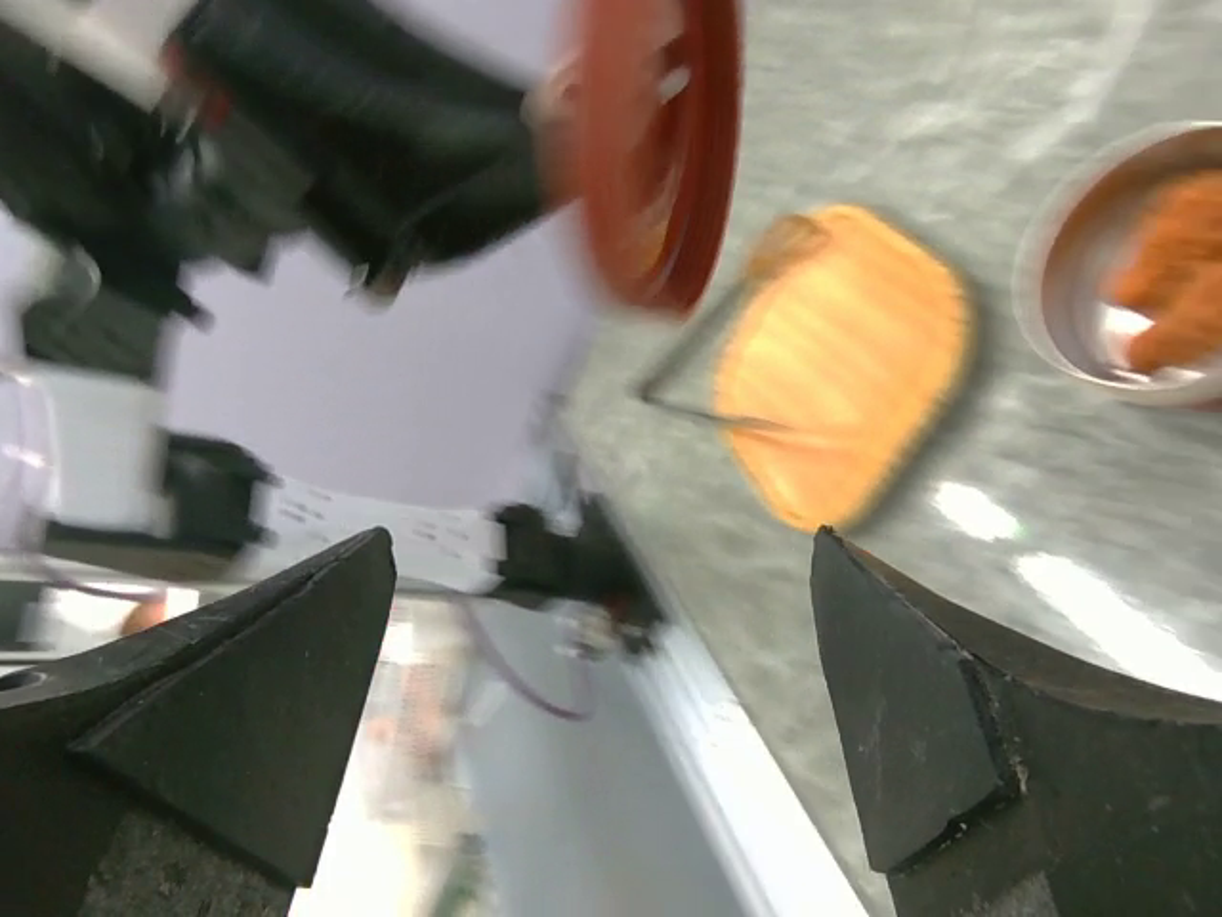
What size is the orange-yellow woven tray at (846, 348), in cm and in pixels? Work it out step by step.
Actual size ≈ 19.8 cm
Opposite edges: (748, 478), (910, 241)
Apparent size = √((910 - 748)² + (478 - 241)²) = 287 px
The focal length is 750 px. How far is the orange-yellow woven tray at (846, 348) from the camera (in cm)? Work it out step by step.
Distance from the camera = focal length × actual size / apparent size = 750 × 19.8 / 287 = 51.7 cm
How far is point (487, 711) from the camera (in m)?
1.01
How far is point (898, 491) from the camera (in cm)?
47.2
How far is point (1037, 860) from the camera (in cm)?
6.8
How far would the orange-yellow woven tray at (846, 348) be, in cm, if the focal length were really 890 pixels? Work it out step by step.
Distance from the camera = focal length × actual size / apparent size = 890 × 19.8 / 287 = 61.4 cm
